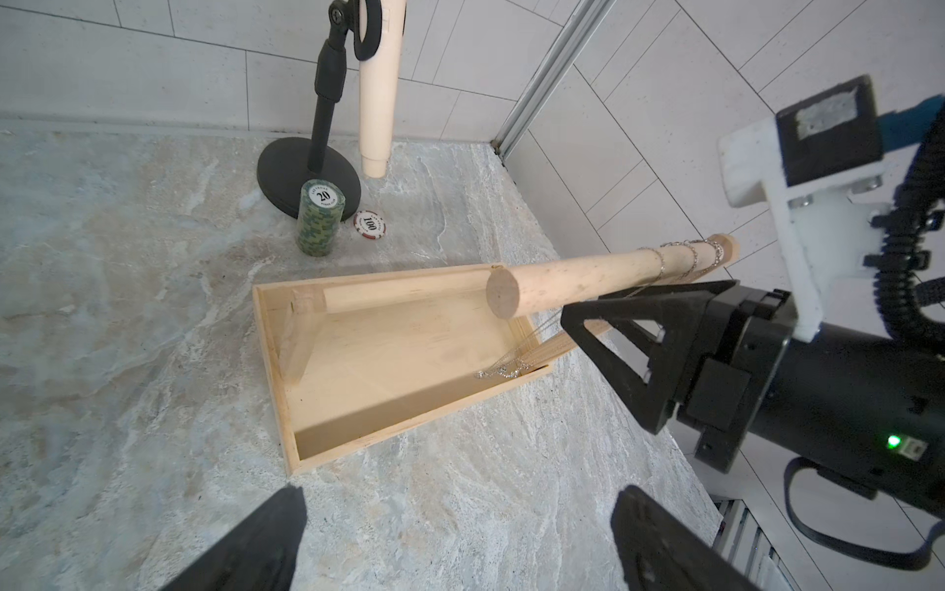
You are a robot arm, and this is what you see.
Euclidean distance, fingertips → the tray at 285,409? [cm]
That's about 21.4 cm.

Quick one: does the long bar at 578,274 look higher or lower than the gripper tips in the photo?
In the photo, the long bar at 578,274 appears higher than the gripper tips.

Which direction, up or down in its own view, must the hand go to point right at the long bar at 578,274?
Shift up.

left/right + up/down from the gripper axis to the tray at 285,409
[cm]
Shift 13.5 cm left and 9.4 cm down.

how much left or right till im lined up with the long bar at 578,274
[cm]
Around 5.9 cm right.

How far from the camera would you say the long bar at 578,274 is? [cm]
Looks like 16.3 cm.

